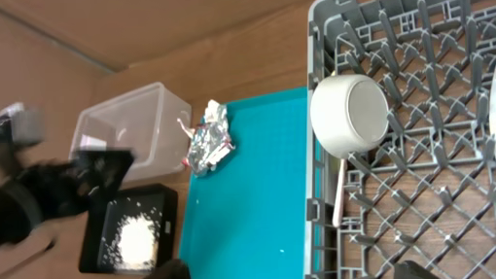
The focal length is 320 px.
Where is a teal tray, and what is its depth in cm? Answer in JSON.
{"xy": [242, 234], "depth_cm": 57.2}
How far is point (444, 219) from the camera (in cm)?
41.4
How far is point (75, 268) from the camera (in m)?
0.804
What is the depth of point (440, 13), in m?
0.492
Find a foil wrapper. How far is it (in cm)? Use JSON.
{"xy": [212, 147], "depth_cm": 61.3}
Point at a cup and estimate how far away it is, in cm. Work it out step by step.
Position in the image: (348, 113)
Endpoints: (349, 75), (349, 152)
Size in the image = 152 - 75 = 77 px
Physical size: about 10.1 cm
Distance from the camera = focal length * physical size / size in the image = 320 * 10.1 / 77 = 42.0 cm
